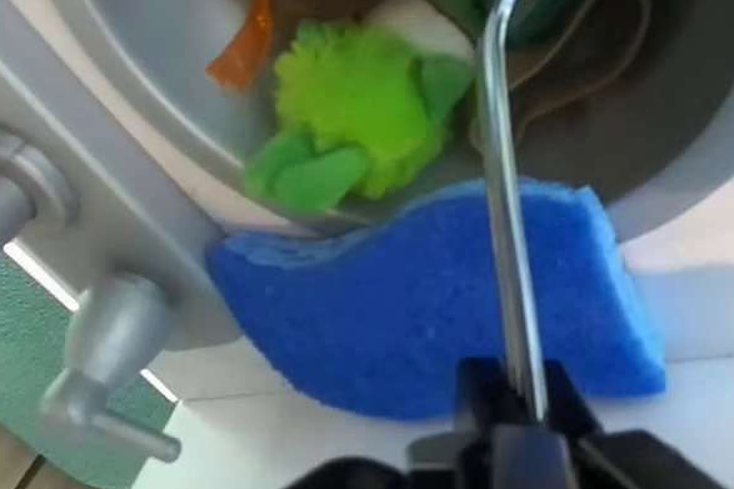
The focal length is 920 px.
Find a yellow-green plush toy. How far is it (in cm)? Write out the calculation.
Position in the image: (375, 73)
Edge pixels: (275, 62), (451, 112)
Span in the image = √((451 - 275)² + (112 - 62)²) = 183 px
True span ≈ 4.6 cm
Distance = focal length · true span / span in the image = 920 · 4.6 / 183 = 23.1 cm
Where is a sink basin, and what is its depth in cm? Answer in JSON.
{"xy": [659, 139], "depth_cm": 19.1}
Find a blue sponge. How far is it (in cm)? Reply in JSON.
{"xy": [364, 308], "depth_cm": 23.5}
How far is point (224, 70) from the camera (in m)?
0.235
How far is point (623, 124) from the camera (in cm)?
20.0
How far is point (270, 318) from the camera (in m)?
0.257
